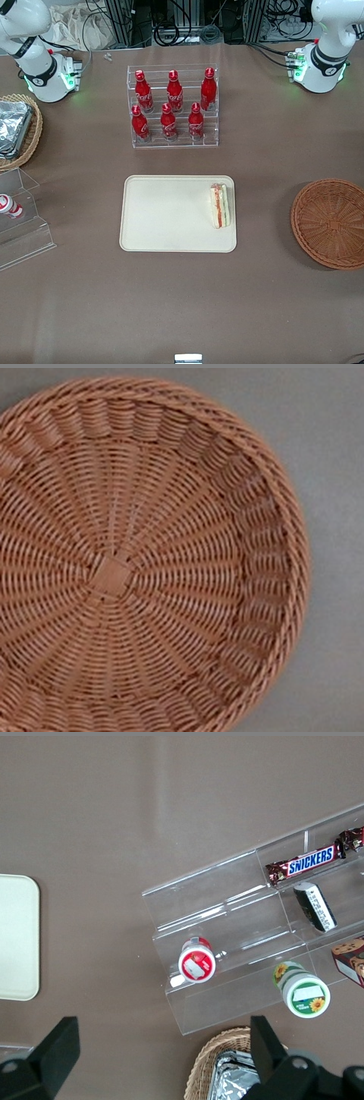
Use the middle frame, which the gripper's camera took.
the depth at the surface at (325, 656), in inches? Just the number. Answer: 22.7
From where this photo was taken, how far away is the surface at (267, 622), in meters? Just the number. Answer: 0.518
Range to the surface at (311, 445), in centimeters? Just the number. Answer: 55.9
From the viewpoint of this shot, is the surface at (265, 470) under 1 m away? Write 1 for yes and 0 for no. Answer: 1
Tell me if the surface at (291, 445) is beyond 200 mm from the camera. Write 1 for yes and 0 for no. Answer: 1
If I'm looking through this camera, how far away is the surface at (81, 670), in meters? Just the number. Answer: 0.512
